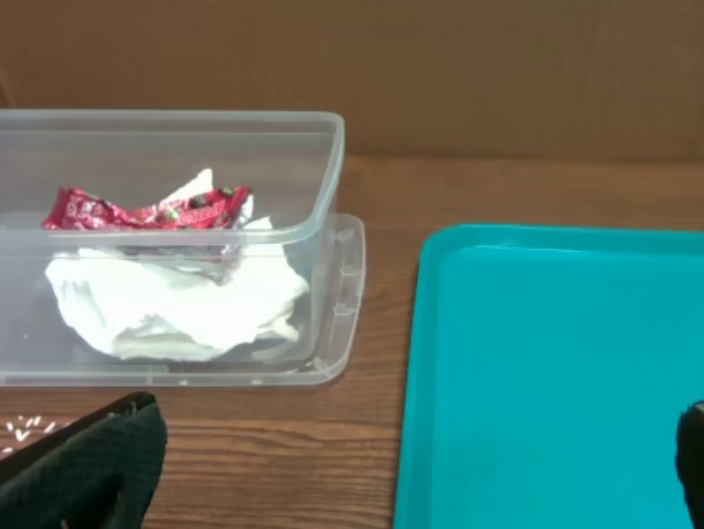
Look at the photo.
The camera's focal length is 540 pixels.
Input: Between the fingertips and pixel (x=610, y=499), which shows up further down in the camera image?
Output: Pixel (x=610, y=499)
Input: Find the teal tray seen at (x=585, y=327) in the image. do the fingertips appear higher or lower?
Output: Lower
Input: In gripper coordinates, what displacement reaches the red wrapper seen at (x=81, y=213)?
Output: Left: 0.223 m, down: 0.069 m and forward: 0.247 m
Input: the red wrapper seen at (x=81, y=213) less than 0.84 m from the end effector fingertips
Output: Yes
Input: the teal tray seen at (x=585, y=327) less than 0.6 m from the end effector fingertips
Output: Yes
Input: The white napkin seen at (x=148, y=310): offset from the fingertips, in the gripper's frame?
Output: Left: 0.156 m, down: 0.101 m and forward: 0.182 m
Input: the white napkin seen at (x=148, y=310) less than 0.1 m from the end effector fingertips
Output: No
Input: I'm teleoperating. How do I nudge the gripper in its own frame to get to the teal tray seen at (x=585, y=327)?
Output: Right: 0.110 m, down: 0.147 m and forward: 0.230 m
